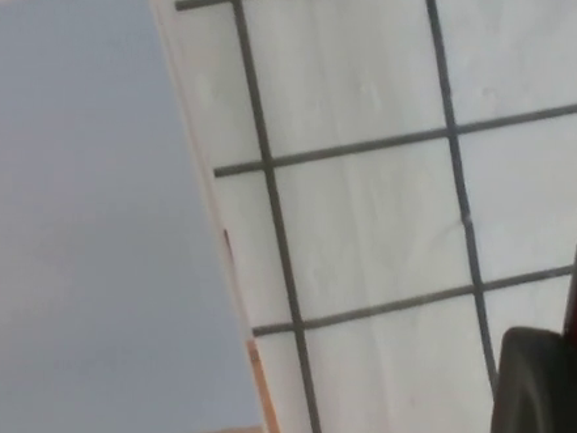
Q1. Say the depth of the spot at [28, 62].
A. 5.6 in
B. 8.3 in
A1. A

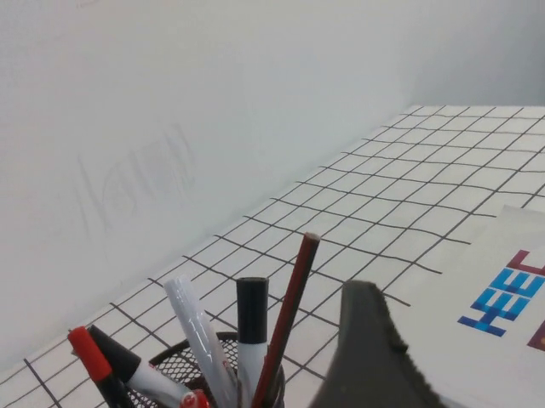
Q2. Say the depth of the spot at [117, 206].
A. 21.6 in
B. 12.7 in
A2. A

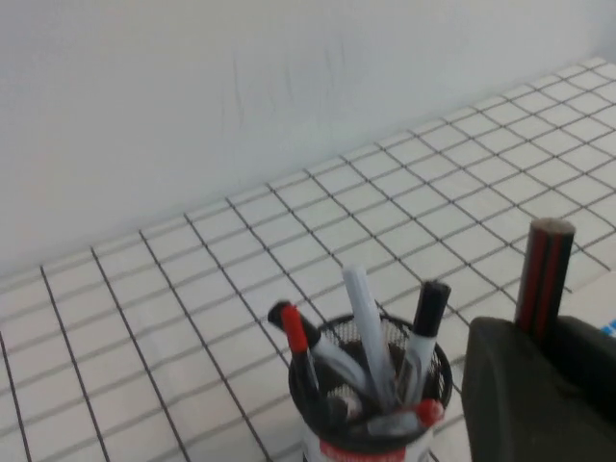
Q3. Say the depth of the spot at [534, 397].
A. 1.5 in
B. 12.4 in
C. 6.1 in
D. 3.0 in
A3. D

